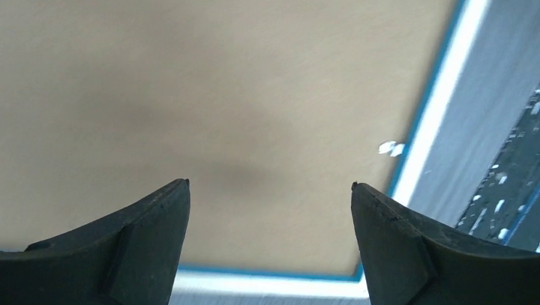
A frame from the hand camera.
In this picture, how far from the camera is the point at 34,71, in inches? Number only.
6.9
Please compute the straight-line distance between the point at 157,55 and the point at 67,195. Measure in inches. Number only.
4.1
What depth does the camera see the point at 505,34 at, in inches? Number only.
9.2
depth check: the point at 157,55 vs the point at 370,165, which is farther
point at 370,165
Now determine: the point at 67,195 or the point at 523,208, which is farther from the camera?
point at 523,208
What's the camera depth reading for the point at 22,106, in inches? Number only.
7.0
